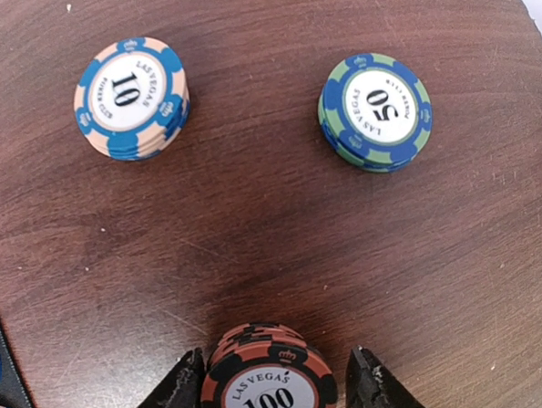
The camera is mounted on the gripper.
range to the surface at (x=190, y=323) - 10.2 centimeters
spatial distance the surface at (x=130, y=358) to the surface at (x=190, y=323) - 3.0 centimeters
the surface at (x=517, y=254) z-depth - 11.0 centimeters
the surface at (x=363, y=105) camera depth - 9.4 centimeters
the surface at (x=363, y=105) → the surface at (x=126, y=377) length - 13.3 centimeters
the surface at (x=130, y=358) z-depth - 10.0 centimeters
